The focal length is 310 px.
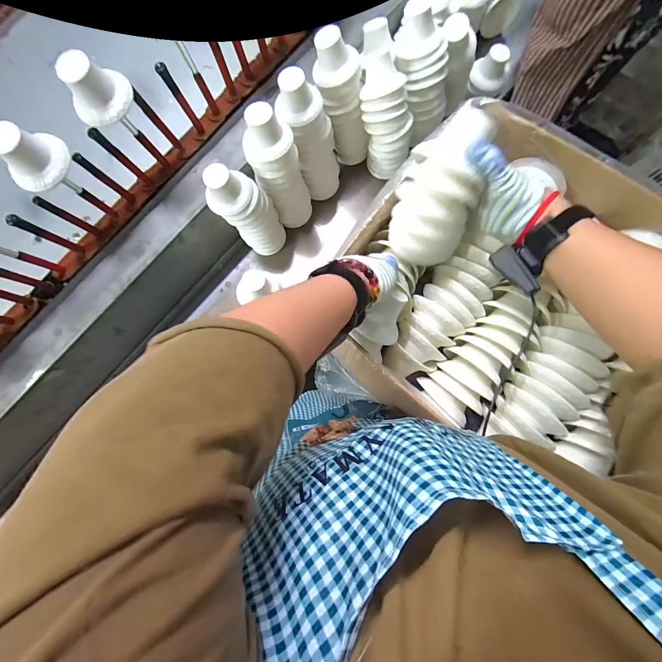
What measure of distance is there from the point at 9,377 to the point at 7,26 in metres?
0.967

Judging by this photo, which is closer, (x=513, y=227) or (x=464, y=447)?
(x=464, y=447)

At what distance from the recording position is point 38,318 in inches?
26.46

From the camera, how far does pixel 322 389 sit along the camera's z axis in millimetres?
647

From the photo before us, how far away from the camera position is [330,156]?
74.1 centimetres

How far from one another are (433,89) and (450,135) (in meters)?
0.473

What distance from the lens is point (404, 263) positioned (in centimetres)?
47.0

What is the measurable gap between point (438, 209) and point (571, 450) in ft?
1.232

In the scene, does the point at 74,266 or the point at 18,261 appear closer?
the point at 18,261

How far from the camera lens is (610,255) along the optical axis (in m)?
0.313

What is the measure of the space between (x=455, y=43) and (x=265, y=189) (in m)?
0.497

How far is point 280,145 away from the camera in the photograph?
0.585m

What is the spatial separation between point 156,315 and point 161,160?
14.50 inches

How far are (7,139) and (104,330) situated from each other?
0.379 metres

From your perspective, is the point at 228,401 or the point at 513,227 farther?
the point at 513,227

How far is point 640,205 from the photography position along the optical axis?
431 mm

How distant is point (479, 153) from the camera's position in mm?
334

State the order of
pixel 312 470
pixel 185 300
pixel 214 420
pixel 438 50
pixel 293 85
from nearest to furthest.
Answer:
pixel 214 420 < pixel 312 470 < pixel 293 85 < pixel 438 50 < pixel 185 300

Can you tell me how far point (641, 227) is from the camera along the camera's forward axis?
45.2 centimetres

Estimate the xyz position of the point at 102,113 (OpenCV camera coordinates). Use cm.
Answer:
(-37.4, -35.7, 50.9)

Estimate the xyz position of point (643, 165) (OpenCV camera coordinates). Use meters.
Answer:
(1.137, -0.600, 1.129)

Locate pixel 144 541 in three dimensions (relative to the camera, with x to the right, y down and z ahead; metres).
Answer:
(-0.069, 0.078, 0.115)

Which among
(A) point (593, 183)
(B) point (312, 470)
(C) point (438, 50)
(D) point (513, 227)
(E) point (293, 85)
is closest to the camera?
(B) point (312, 470)
